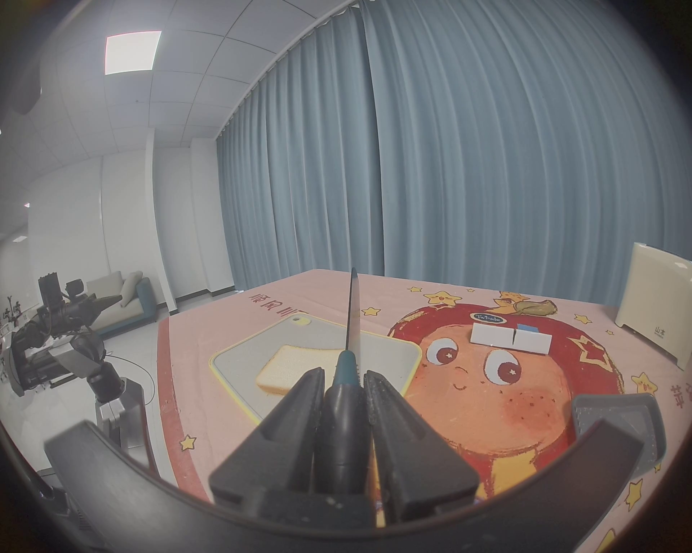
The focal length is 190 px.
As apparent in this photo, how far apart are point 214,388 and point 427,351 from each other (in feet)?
0.914

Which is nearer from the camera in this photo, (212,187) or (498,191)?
(498,191)

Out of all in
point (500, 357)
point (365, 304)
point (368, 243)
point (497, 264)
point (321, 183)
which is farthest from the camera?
point (321, 183)

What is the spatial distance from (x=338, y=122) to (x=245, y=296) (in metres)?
1.204

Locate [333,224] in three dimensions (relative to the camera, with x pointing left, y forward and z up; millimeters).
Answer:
(88, 1315, 372)

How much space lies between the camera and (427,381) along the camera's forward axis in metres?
0.181

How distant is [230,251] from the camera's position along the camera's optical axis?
284.6cm

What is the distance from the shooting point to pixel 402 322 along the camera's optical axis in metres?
0.313

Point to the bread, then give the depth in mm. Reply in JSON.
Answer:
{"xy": [299, 367], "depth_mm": 208}

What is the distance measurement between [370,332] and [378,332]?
1.3 centimetres

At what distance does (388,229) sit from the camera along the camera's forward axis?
1.009 metres

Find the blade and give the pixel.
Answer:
[352, 309]

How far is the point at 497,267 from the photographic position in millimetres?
737

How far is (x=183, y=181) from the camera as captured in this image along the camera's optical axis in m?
2.316

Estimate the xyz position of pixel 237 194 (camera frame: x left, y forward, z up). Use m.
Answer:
(1.466, 2.195, 1.113)

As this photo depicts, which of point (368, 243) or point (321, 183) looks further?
point (321, 183)

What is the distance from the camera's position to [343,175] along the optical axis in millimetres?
1108

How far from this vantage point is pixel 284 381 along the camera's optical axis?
18.4 centimetres

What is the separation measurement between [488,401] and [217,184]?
151.05 inches
